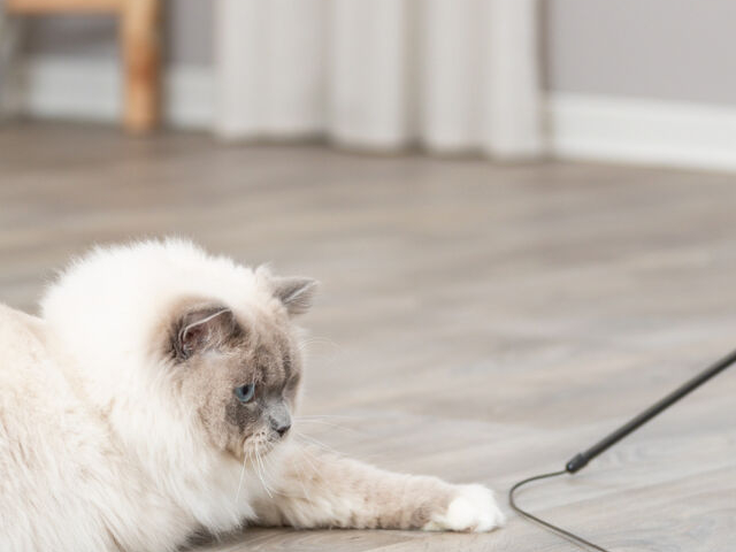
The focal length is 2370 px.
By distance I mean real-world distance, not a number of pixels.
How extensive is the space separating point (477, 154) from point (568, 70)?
9.9 inches

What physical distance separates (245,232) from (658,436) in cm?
148

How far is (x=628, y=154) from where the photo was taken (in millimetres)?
4823

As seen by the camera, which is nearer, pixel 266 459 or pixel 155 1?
pixel 266 459

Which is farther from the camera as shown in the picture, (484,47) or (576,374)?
(484,47)

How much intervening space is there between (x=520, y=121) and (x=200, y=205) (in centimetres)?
92

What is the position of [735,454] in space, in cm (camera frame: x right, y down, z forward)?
(36, 18, 235)

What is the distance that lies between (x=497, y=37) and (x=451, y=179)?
380mm

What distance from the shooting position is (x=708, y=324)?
308 centimetres

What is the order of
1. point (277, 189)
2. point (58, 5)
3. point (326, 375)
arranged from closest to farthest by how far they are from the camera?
point (326, 375)
point (277, 189)
point (58, 5)

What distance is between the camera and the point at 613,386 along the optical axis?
268 cm

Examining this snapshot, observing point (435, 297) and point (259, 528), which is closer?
point (259, 528)

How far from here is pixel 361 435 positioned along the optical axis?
2395 mm

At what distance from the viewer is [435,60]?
489cm

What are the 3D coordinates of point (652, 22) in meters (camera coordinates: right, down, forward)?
(0.57, -0.50, 4.76)

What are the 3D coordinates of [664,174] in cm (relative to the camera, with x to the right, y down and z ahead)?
(58, -20, 463)

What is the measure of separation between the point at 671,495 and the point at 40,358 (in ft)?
2.07

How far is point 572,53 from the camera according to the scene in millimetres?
4879

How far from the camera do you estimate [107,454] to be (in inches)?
73.6

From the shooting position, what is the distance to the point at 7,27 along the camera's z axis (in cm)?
548

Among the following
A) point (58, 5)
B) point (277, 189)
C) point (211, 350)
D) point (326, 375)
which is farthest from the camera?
point (58, 5)

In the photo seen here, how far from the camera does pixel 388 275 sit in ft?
11.3

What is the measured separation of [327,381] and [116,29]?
3.01 m
